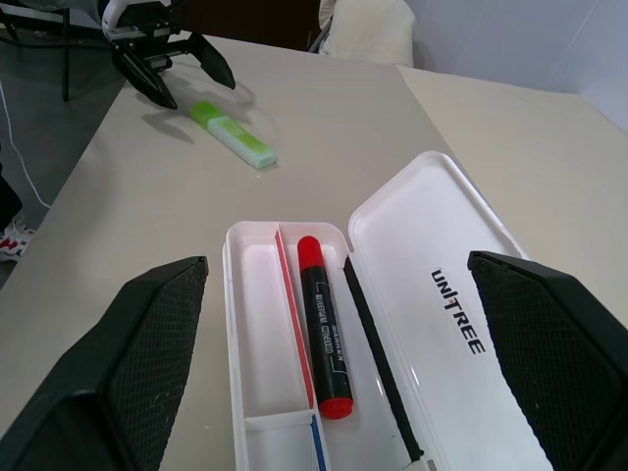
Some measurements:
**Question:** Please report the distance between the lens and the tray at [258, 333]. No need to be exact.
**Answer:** 24cm.

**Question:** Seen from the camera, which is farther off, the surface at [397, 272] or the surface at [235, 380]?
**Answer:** The surface at [397, 272].

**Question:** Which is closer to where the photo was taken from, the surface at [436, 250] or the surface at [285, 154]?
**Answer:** The surface at [436, 250].

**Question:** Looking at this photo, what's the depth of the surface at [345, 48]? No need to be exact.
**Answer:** 110cm.

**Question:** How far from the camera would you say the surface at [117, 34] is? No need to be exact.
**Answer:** 35cm.

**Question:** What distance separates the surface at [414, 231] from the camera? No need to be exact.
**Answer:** 24cm.

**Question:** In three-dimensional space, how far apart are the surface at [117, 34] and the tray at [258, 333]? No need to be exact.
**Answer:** 31cm.

